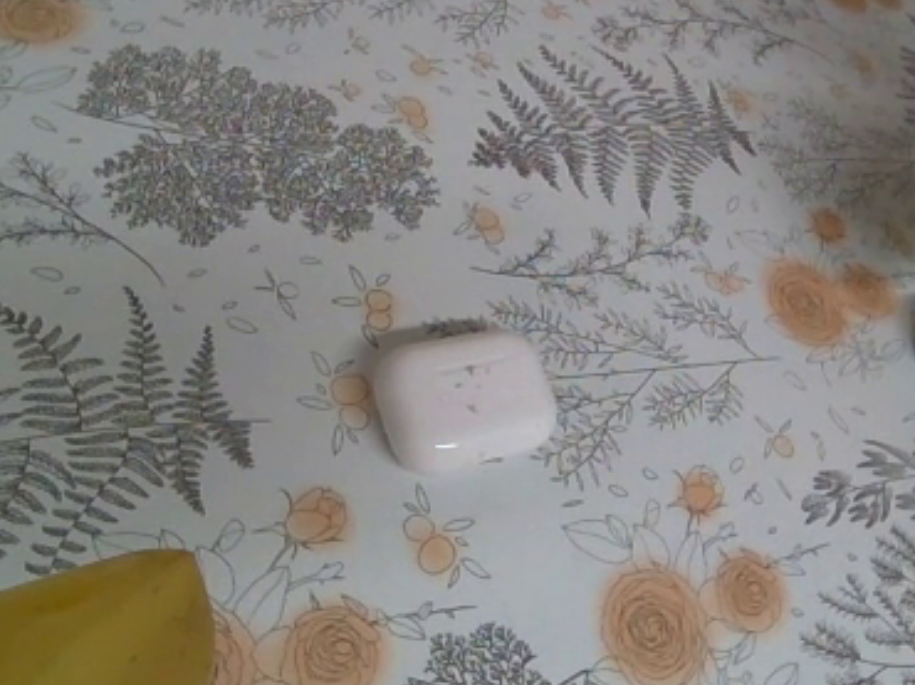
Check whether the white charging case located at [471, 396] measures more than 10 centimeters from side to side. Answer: No.
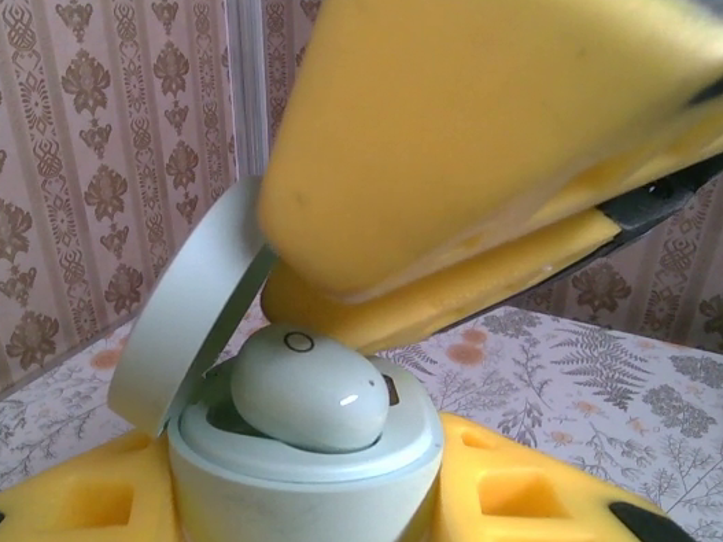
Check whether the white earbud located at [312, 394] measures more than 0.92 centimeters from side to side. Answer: Yes.
